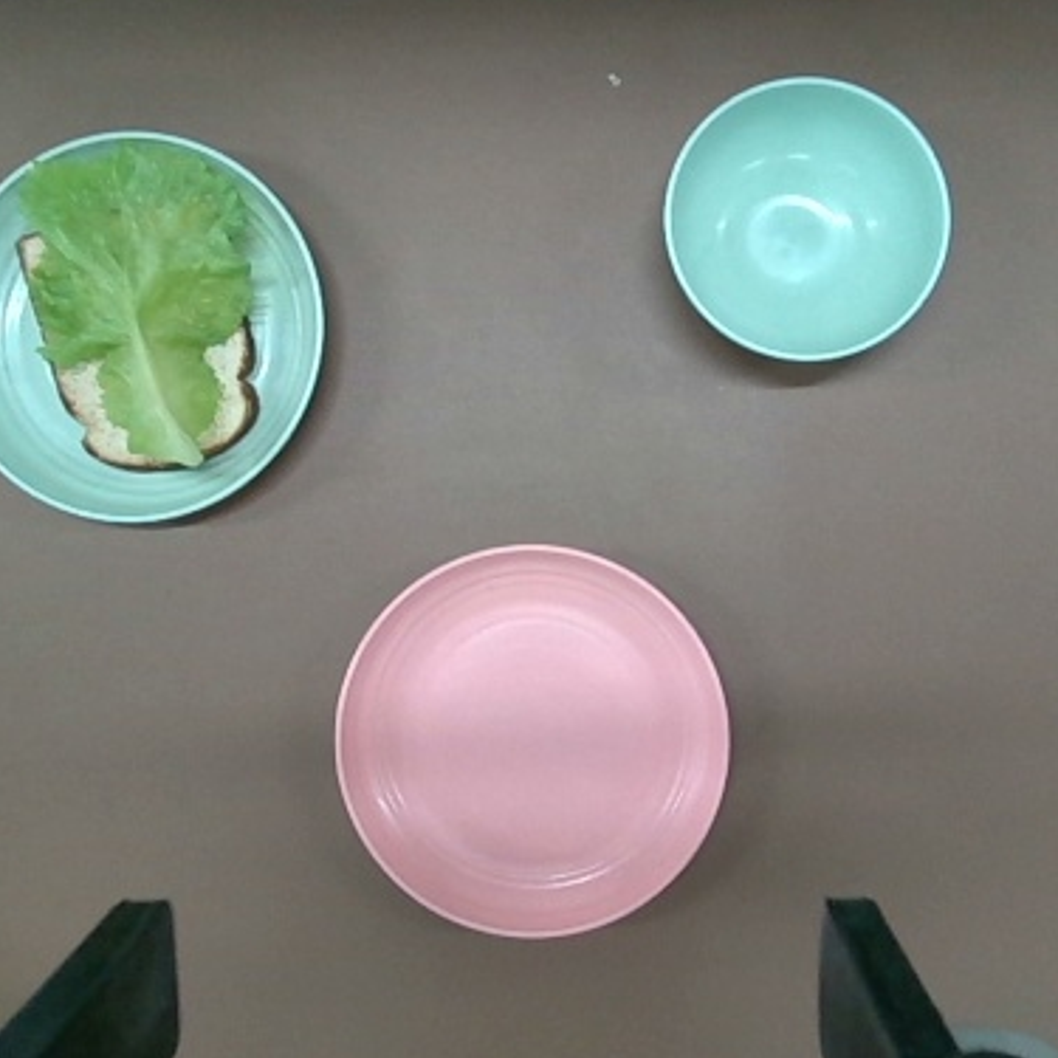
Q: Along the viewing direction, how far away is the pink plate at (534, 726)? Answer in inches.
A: ~22.4 in
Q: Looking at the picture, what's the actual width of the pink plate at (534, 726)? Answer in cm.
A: ~19.6 cm
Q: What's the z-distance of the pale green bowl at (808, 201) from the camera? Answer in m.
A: ~0.561 m
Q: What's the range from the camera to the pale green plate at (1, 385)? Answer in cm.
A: ~56.6 cm
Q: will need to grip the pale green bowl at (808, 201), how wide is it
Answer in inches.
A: ~5.3 in
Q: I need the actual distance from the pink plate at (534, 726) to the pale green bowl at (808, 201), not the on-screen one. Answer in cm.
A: ~30.5 cm
